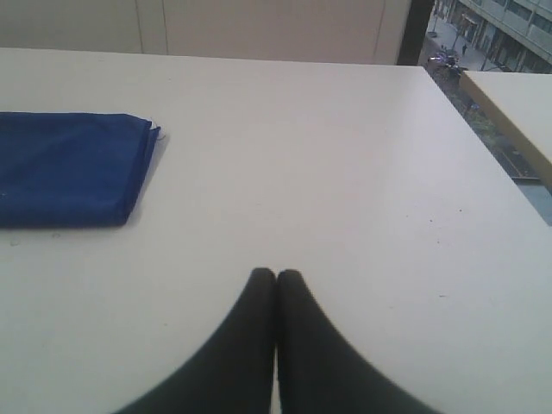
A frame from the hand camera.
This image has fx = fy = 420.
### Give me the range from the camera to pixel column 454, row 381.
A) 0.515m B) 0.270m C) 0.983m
B

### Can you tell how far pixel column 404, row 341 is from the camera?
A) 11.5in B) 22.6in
A

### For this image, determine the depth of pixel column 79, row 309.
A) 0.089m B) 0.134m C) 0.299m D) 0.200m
C

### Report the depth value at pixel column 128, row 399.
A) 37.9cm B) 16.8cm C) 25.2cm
C

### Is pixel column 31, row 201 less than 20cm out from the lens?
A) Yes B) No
B

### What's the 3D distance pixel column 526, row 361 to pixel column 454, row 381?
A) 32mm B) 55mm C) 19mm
B

